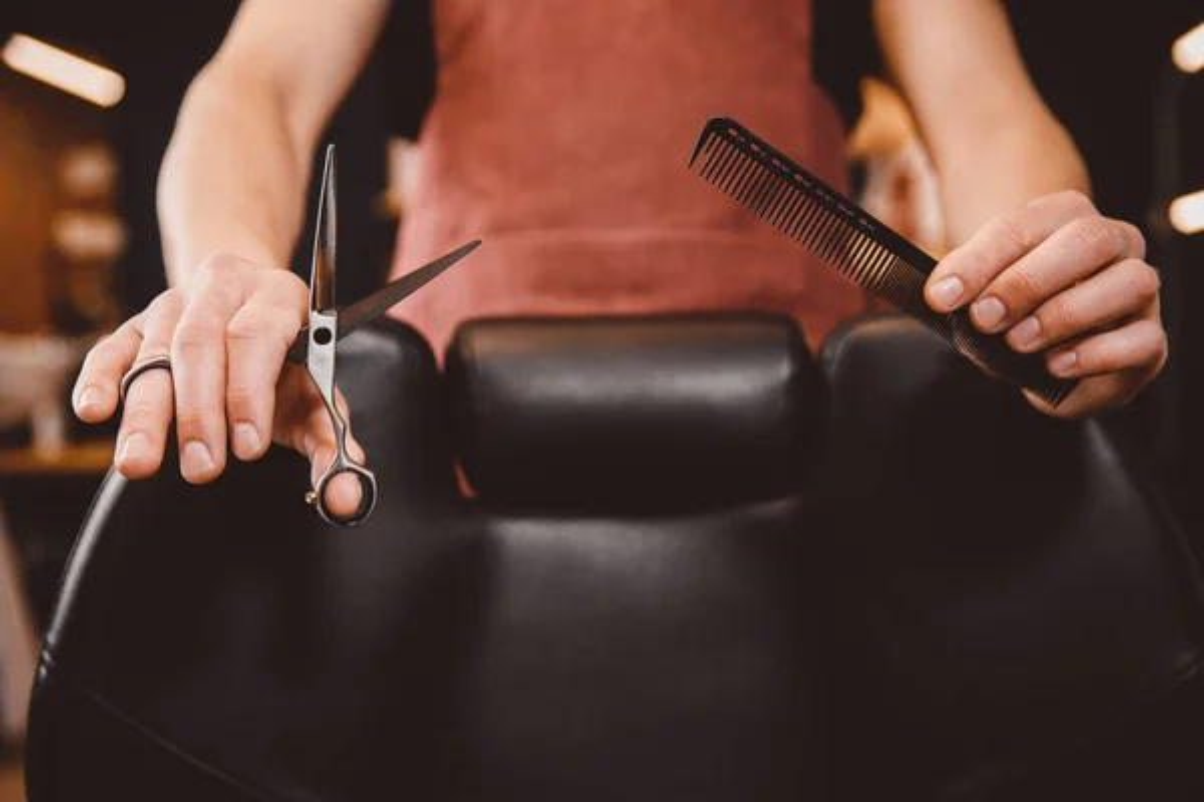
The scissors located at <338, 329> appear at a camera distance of 65.4cm.
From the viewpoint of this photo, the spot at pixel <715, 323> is 78.4cm away.
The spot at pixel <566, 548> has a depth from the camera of 77.6cm.
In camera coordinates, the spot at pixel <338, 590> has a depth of 74.1cm.
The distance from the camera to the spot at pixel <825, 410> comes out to 78.4cm.
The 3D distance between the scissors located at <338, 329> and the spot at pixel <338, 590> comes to 15.6cm.
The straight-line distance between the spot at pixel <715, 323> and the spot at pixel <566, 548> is 14.5cm.
